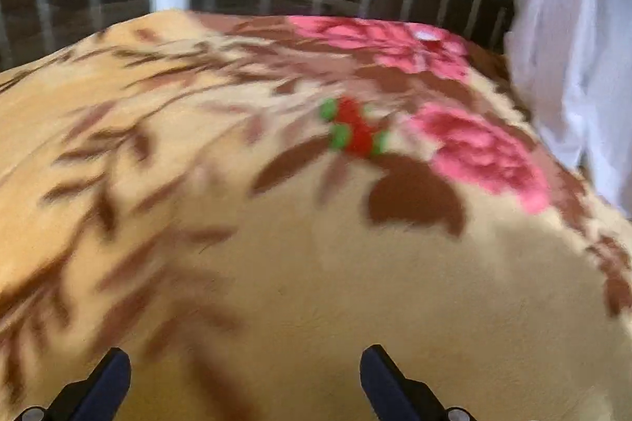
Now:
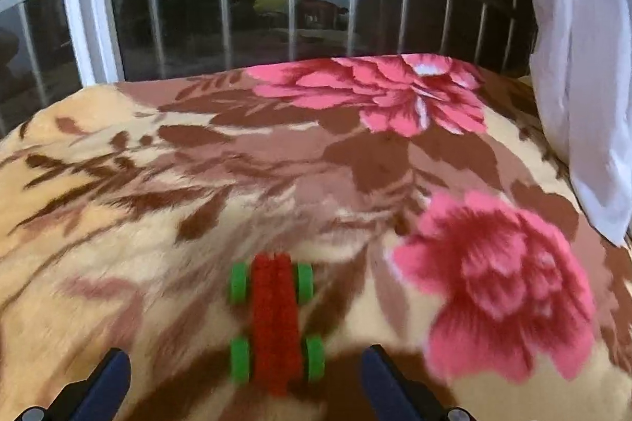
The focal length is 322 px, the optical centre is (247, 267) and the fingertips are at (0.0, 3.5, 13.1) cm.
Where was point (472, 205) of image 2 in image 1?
[455, 113]
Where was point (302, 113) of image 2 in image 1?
[335, 49]
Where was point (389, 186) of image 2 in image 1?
[399, 93]
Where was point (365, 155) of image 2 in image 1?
[382, 76]
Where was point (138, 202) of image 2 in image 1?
[237, 76]
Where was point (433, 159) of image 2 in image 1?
[428, 88]
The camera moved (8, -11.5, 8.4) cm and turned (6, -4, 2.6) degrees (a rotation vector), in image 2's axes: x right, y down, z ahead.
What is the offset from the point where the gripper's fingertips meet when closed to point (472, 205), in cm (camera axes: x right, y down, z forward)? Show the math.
Match in image 1: (455, 113)
Lens distortion: too large to triangulate
Depth by eye ≈ 20.8 cm
Right of the camera ≈ 17.9 cm
Down from the camera ≈ -4.9 cm
From the fingertips = (right, down, depth) - fingertips = (17.9, -4.9, 20.8) - (0.0, 3.5, 13.1) = (17.9, -8.4, 7.7) cm
If I closed now, would that point be between the fingertips? no
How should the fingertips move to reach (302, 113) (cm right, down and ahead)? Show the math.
Match in image 1: (335, 49)
Lens distortion: too large to triangulate
Depth by eye ≈ 30.0 cm
Right of the camera ≈ 5.7 cm
Down from the camera ≈ -15.8 cm
From the fingertips = (right, down, depth) - fingertips = (5.7, -15.8, 30.0) - (0.0, 3.5, 13.1) = (5.7, -19.3, 16.9) cm
If I closed now, would that point be between the fingertips? no
